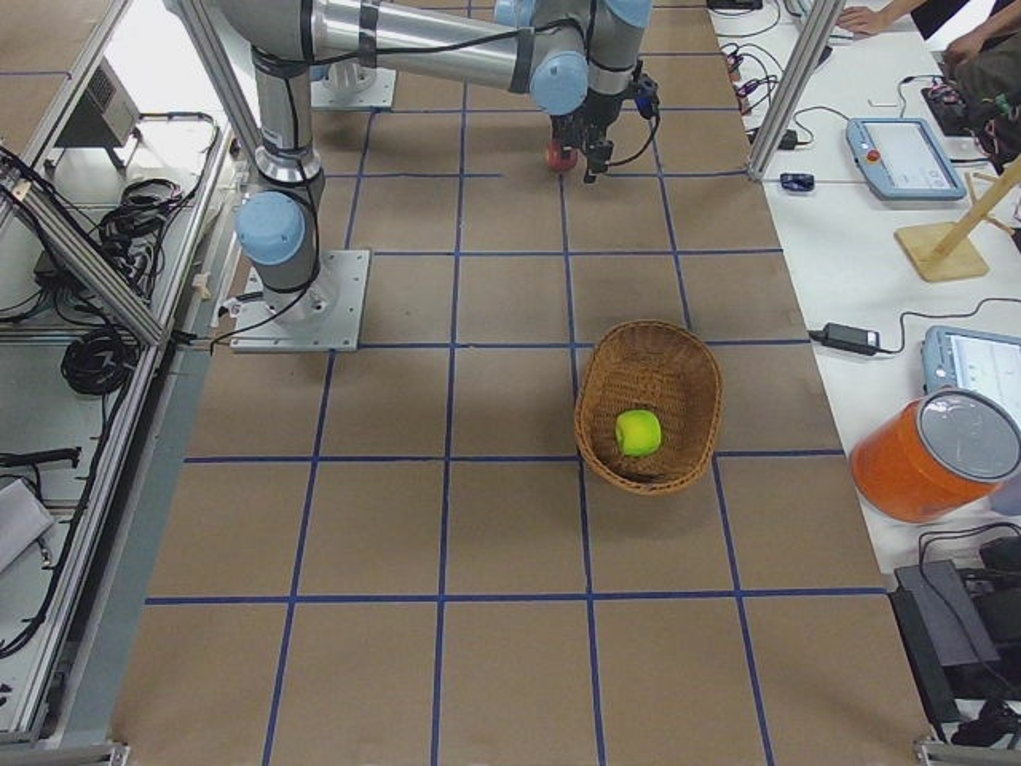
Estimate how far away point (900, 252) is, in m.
1.394
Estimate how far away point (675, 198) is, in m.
1.386
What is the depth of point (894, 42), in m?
1.814
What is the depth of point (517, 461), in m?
1.060
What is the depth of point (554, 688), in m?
0.883
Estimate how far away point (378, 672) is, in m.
0.894
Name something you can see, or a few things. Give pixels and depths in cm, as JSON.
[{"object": "black power brick", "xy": [841, 337], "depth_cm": 125.2}, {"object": "small blue black device", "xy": [788, 181], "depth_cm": 149.6}, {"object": "wooden stand", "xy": [951, 249], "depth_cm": 136.3}]
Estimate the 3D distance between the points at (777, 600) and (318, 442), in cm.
83.2
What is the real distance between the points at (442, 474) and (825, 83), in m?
1.612
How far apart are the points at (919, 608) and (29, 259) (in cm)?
280.3
